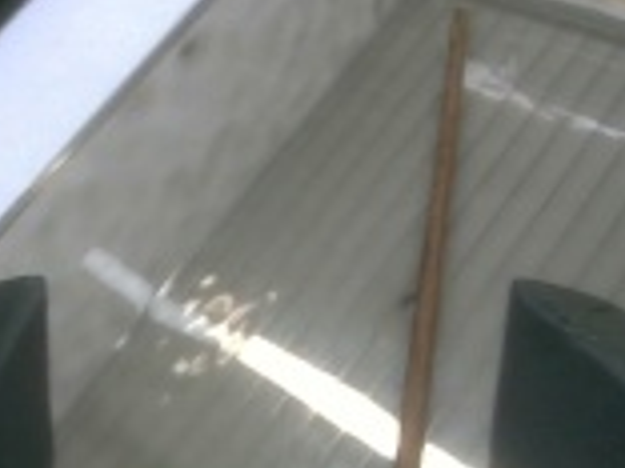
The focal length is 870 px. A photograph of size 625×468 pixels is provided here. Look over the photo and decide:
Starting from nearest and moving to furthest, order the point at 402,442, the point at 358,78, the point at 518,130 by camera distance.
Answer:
the point at 402,442 → the point at 518,130 → the point at 358,78

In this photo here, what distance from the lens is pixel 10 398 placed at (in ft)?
0.263

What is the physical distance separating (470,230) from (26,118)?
0.609 feet

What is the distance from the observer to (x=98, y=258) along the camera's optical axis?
25.6 cm

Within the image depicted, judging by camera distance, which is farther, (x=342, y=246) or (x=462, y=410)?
(x=342, y=246)

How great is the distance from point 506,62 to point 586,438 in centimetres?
23.8

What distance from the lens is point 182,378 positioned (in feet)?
0.878

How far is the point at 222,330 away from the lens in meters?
0.274

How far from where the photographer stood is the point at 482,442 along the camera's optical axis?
0.786 ft

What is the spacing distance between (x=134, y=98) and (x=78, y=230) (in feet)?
0.134

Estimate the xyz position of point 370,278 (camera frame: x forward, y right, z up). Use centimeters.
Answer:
(27.4, 1.7, -1.4)

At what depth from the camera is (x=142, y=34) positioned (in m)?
0.360

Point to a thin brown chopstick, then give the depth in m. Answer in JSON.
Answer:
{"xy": [418, 382], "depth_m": 0.251}

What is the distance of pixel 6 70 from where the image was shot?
1.203ft

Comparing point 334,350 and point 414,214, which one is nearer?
point 334,350

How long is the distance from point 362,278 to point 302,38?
8.4 cm

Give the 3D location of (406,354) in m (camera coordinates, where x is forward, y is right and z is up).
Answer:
(0.257, 0.027, -0.035)

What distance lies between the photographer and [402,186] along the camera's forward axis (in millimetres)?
291
